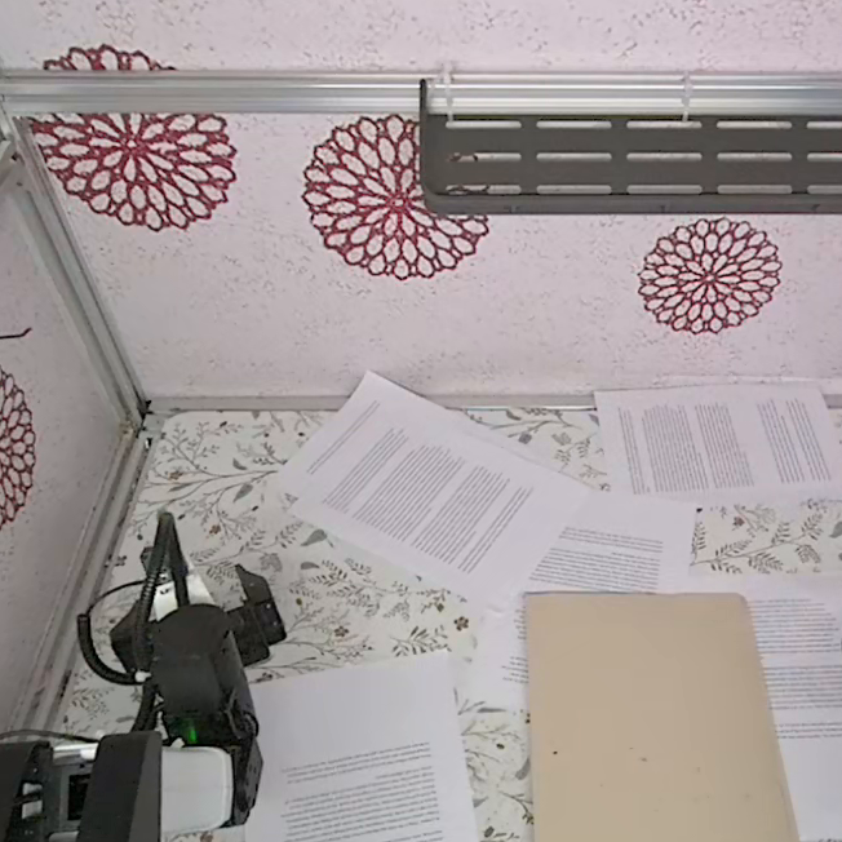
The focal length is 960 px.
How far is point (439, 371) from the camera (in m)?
1.25
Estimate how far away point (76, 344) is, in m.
1.16
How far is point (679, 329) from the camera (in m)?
1.21
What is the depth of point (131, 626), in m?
0.83
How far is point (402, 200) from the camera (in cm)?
106.2
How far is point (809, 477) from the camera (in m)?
1.17
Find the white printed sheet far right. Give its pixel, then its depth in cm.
(756, 446), 119.4 cm
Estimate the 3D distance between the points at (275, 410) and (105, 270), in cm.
25.4
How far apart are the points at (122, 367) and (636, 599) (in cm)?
70.8
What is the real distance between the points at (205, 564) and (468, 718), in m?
0.36
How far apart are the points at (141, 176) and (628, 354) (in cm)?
60.0
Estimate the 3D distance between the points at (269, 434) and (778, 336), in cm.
65.4
